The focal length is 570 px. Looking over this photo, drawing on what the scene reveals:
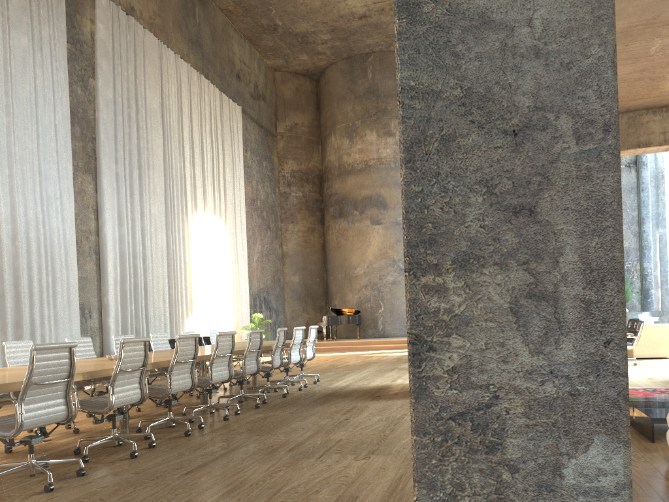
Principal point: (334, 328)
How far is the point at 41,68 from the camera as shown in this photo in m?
11.0

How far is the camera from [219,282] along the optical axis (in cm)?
1790

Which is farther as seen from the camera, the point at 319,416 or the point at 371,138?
the point at 371,138

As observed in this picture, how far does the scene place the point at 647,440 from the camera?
4707 mm

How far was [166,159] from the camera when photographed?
597 inches

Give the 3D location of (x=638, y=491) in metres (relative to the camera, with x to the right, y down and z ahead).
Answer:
(1.81, 0.97, 3.43)

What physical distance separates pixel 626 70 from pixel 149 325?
36.9 ft

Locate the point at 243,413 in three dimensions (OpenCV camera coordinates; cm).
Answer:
(-113, 105, 709)

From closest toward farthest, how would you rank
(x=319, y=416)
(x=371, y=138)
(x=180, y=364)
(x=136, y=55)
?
(x=180, y=364) < (x=319, y=416) < (x=136, y=55) < (x=371, y=138)

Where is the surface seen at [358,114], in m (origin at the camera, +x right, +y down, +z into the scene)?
(0.97, -8.48, 22.76)

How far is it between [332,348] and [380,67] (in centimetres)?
1127

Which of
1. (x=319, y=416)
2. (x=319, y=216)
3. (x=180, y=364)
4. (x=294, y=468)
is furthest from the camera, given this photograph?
(x=319, y=216)

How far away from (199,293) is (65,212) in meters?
5.57

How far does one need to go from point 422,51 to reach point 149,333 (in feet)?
45.0

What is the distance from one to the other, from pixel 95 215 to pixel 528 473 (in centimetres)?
1305

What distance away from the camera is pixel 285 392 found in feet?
27.5

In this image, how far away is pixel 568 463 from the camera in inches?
47.0

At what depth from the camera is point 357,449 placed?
191 inches

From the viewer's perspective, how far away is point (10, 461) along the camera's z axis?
4975 millimetres

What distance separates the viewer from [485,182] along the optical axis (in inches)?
48.2

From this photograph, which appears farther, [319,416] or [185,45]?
[185,45]

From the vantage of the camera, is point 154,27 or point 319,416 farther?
point 154,27

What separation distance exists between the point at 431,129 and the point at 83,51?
13.8 meters
